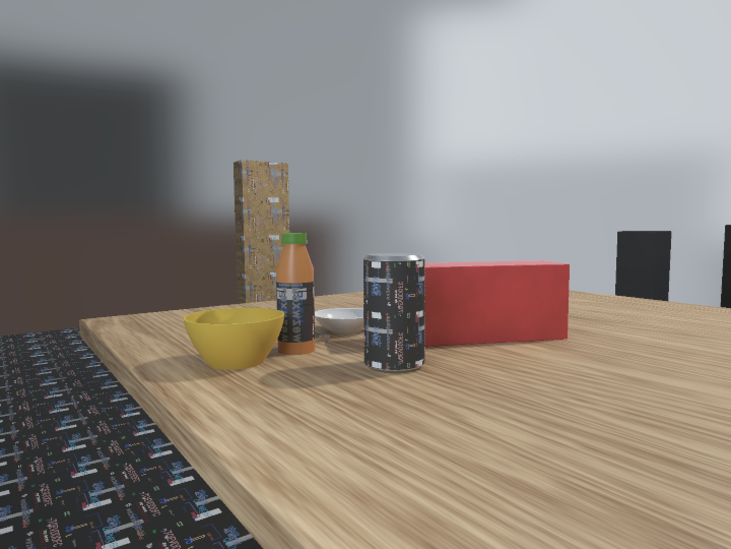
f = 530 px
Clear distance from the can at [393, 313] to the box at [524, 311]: 2.0 in
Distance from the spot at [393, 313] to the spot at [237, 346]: 6.5 in
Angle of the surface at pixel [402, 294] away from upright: 0 degrees
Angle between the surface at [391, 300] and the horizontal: 90 degrees
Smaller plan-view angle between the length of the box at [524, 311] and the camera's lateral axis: 11 degrees
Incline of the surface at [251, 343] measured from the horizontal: 67 degrees
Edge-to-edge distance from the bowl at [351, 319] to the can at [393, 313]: 4.8 in
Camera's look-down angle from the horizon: 6 degrees
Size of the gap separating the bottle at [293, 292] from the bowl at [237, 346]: 0.2 in
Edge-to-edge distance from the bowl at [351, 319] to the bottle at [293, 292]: 2.4 in
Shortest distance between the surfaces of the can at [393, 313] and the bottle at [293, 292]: 3.3 in
